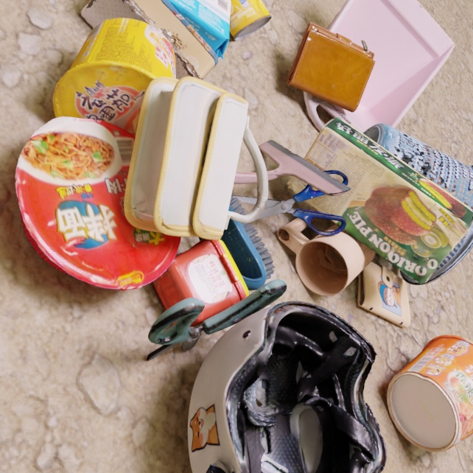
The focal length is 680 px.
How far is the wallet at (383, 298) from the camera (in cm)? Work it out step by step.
Edges: (369, 262), (407, 327)
Physical span across the view: about 11.8 cm
Span in the image = sqrt((407 - 369)^2 + (327 - 262)^2) = 75 px
Distance from the camera = focal length * physical span / span in the image = 680 * 11.8 / 75 = 107.0 cm
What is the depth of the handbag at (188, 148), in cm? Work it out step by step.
Edges: (190, 76), (190, 236)
Physical span across the view: about 17.4 cm
Span in the image = 236 - 76 = 160 px
Distance from the camera = focal length * physical span / span in the image = 680 * 17.4 / 160 = 73.9 cm
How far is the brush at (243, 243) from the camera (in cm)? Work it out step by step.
Edges: (229, 206), (270, 278)
Physical span across the view: about 10.4 cm
Span in the image = sqrt((270 - 229)^2 + (278 - 206)^2) = 83 px
Distance from the camera = focal length * physical span / span in the image = 680 * 10.4 / 83 = 85.2 cm
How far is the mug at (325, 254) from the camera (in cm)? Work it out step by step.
Edges: (289, 221), (353, 281)
Physical span across the view: about 12.6 cm
Span in the image = sqrt((353 - 289)^2 + (281 - 221)^2) = 88 px
Distance from the camera = focal length * physical span / span in the image = 680 * 12.6 / 88 = 97.4 cm
